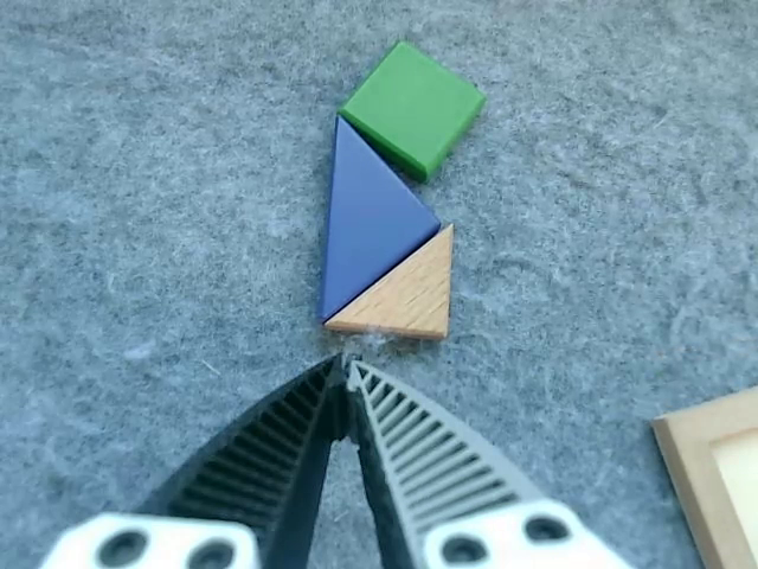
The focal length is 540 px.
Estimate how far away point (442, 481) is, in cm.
8.6
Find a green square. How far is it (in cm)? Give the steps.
Pixel: (413, 109)
Opposite edges: (371, 75), (455, 141)
Apparent span = sqrt((455 - 371)**2 + (141 - 75)**2) = 107 px
True span ~ 3.2 cm
Depth = focal length * true span / apparent span = 540 * 3.2 / 107 = 16.1 cm
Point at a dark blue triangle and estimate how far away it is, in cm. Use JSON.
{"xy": [368, 225], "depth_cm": 15.0}
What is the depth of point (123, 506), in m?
0.13
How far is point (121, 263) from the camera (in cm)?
14.6
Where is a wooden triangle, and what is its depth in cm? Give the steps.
Pixel: (408, 296)
Opposite edges: (386, 273), (438, 338)
Apparent span = sqrt((438 - 386)**2 + (338 - 273)**2) = 83 px
True span ~ 2.2 cm
Depth = focal length * true span / apparent span = 540 * 2.2 / 83 = 14.3 cm
